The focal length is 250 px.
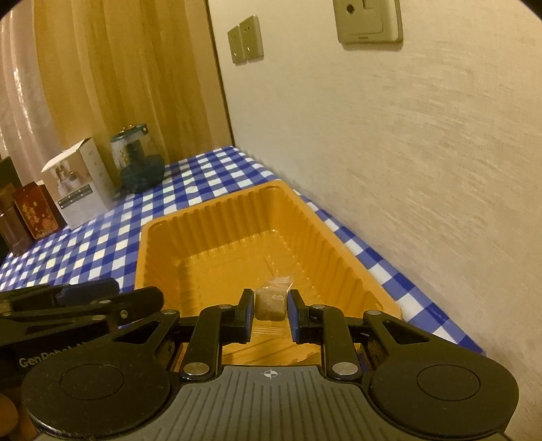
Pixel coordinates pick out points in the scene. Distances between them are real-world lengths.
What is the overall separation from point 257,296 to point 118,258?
1.180 feet

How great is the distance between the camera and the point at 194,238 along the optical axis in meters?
0.351

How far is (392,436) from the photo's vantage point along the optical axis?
0.033 metres

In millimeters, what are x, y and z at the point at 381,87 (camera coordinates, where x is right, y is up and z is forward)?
(109, 140, 198)

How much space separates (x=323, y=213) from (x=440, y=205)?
0.702 ft

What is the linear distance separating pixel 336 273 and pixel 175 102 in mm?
632

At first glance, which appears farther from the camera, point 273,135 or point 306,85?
point 273,135

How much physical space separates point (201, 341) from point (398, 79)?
242 millimetres

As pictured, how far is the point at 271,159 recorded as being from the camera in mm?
531

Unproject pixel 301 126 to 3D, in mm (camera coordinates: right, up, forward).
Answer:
(51, 165, 367)

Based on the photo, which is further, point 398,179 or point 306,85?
point 306,85

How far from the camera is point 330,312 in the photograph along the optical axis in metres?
0.090

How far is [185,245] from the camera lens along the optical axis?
0.351 m

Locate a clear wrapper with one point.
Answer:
(269, 305)

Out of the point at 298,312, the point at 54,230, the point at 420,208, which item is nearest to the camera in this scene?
the point at 298,312

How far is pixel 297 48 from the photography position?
0.281 m

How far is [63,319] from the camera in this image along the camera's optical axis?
0.282 ft

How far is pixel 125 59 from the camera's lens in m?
0.474

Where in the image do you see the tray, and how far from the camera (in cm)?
(163, 224), 33.3 cm
